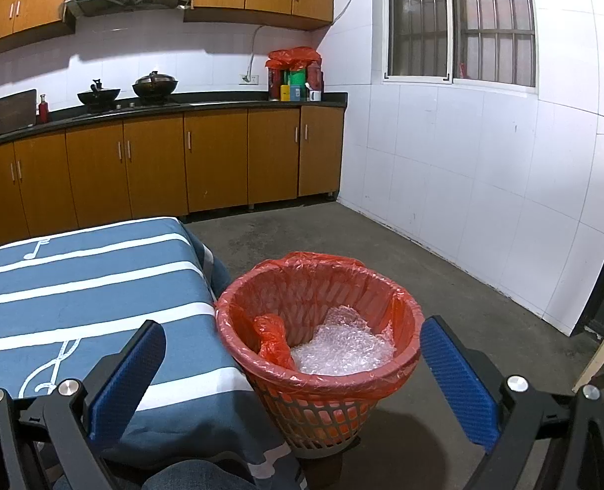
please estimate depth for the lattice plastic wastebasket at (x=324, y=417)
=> approx. 32.6 cm
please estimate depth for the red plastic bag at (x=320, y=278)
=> approx. 48.1 cm
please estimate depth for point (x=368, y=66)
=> approx. 174.5 cm
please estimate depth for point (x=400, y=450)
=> approx. 61.1 cm
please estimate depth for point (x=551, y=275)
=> approx. 99.0 cm
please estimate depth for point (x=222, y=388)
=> approx. 26.9 cm
